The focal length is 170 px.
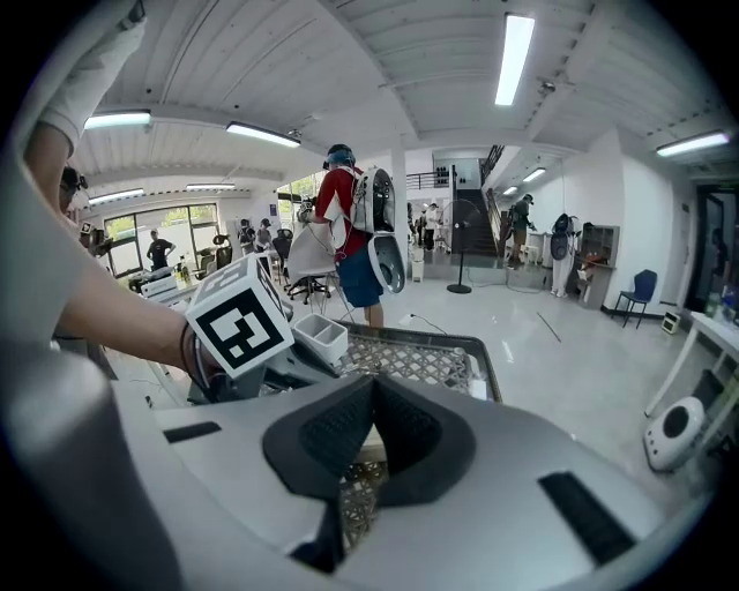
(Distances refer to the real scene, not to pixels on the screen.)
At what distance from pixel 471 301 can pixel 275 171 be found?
5.431 m

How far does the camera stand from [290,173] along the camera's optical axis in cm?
389.5

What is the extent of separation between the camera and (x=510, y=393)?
2.872ft

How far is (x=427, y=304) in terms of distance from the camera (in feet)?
7.474

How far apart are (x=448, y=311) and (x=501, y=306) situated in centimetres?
80.4

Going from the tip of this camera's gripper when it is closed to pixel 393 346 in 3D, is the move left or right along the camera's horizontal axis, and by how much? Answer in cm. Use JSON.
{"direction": "right", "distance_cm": 5.9}

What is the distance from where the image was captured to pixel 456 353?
1.412 feet

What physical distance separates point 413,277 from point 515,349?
7.230 ft

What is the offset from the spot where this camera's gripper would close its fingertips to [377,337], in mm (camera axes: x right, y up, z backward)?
(14, -95, -423)

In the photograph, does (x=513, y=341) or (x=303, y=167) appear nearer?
(x=513, y=341)

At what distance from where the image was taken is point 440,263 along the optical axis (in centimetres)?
346.5

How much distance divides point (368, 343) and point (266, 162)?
15.589ft

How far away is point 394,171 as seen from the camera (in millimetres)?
2990

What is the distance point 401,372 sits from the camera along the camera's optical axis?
39.1 centimetres

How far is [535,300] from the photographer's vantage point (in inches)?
82.96

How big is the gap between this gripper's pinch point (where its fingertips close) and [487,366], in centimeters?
40.8

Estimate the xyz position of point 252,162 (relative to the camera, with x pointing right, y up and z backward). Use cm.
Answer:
(-275.9, 288.9, -288.1)

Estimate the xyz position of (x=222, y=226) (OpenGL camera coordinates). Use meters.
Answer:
(-4.806, 2.003, -4.235)

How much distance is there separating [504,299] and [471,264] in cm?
117.9

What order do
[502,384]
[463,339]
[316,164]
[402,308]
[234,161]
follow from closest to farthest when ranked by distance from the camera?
[463,339] < [502,384] < [402,308] < [234,161] < [316,164]

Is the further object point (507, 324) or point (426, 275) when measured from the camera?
point (426, 275)

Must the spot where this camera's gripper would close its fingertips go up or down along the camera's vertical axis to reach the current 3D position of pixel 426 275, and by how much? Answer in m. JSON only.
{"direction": "up", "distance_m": 0.359}

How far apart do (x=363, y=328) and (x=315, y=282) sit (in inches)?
98.61

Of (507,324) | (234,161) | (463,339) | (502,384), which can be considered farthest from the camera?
(234,161)

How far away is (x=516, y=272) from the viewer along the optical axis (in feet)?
8.844

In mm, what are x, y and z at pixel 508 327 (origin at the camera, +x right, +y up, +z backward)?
(1447, -400, -1586)

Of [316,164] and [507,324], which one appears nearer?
[507,324]
